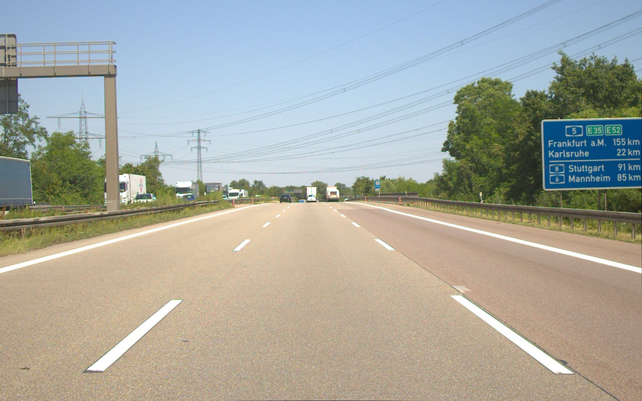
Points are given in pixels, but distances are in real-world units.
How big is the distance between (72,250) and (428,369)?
1905 centimetres

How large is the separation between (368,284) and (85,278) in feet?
15.7

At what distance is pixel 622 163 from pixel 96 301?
125 feet

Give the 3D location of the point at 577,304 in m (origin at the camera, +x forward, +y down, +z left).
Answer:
(14.63, 1.37, -3.30)

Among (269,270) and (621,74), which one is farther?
(621,74)

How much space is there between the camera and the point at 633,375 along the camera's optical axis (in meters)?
9.15

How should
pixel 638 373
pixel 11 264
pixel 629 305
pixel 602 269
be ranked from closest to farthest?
pixel 638 373 → pixel 629 305 → pixel 602 269 → pixel 11 264

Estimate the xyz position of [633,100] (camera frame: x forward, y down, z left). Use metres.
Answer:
(65.57, -5.46, -18.02)

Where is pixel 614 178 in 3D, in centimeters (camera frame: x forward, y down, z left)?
(4933, -76, -1274)

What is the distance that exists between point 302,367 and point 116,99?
41793 millimetres

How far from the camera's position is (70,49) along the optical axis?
50182 millimetres

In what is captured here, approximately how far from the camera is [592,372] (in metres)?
9.32

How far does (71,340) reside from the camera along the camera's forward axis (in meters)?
11.2

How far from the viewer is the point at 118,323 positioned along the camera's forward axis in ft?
41.3

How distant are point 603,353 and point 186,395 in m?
4.10

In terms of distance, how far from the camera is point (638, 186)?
51.3 metres

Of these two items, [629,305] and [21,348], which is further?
[629,305]

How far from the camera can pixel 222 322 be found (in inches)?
503

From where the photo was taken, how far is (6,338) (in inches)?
451

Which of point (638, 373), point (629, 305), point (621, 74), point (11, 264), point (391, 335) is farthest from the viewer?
point (621, 74)

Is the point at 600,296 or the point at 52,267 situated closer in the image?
the point at 600,296

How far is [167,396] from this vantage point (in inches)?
326

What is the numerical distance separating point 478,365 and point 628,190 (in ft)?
145
